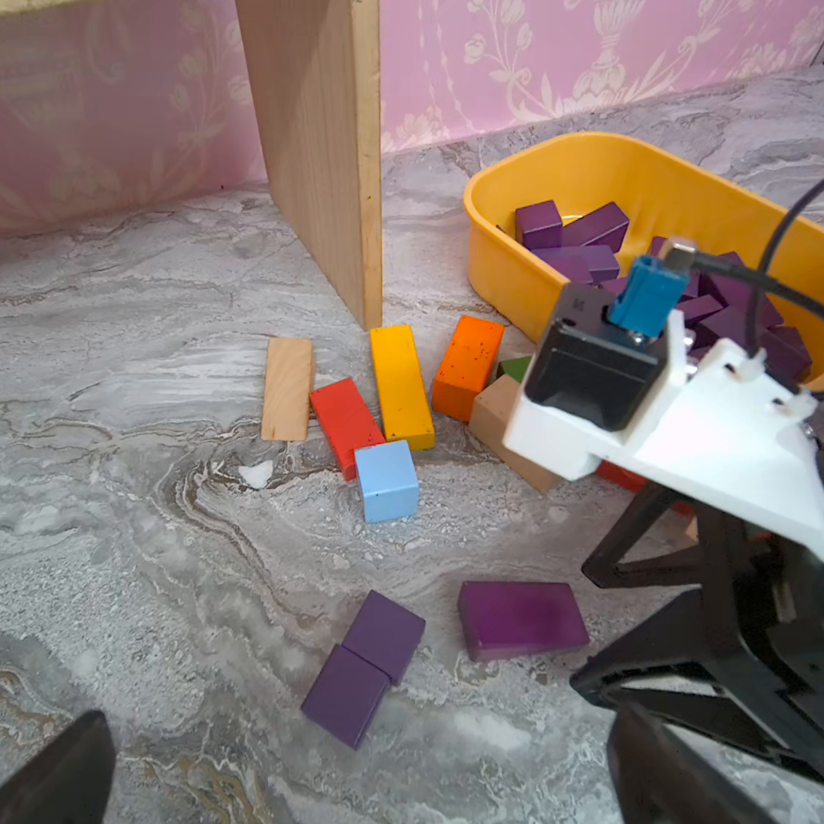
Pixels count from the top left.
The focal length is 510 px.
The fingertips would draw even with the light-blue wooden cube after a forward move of 16.8 centimeters.
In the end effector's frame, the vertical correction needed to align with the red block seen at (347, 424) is 4.2 centimeters down.
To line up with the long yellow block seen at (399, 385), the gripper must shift right.
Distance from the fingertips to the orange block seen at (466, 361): 24.6 centimeters.
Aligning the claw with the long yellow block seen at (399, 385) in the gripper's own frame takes 2.3 centimeters right and 2.8 centimeters down.
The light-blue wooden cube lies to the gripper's right.
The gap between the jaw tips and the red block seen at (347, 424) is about 22.1 centimeters.
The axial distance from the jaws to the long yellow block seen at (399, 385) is 24.1 centimeters.
